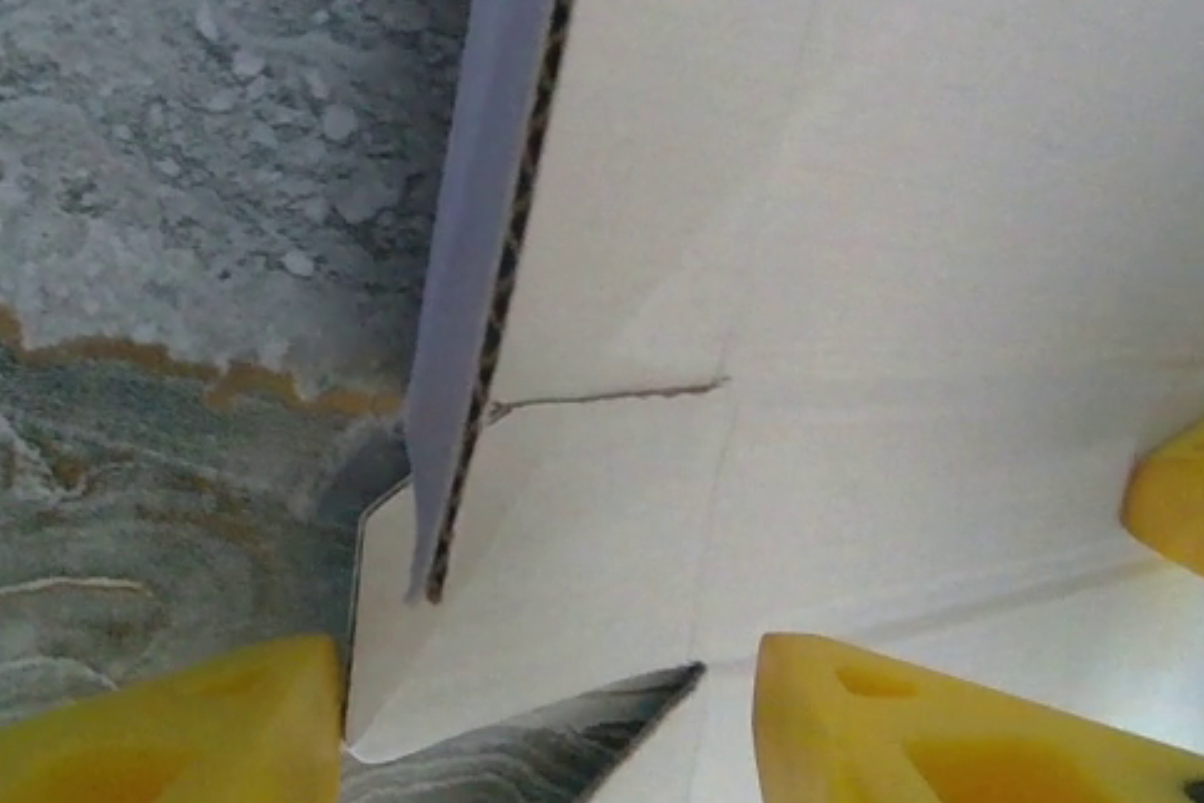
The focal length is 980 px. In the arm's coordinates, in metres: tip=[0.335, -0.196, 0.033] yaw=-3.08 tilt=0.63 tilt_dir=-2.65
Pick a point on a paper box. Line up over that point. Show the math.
Paper box: pixel (881, 185)
Going straight down, the gripper lands at: (461, 619)
Offset right in the image: about 0.064 m
Offset up in the image: about 0.045 m
Image right, in the arm's axes = (cos(yaw), sin(yaw)) = (cos(-3.08), sin(-3.08)) = (-0.998, -0.062)
Image up, in the arm's axes = (-sin(yaw), cos(yaw)) = (0.062, -0.998)
Move = offset right * image right + offset up * image up = 0.064 * (-0.998, -0.062) + 0.045 * (0.062, -0.998) = (-0.061, -0.049) m
Goal = tip + move = (0.335, -0.196) + (-0.061, -0.049) = (0.274, -0.245) m
Distance to move = sqrt((-0.061)^2 + (-0.049)^2) = 0.078 m
Lined up before moving (within 0.02 m)? 0.078 >= 0.02, so no
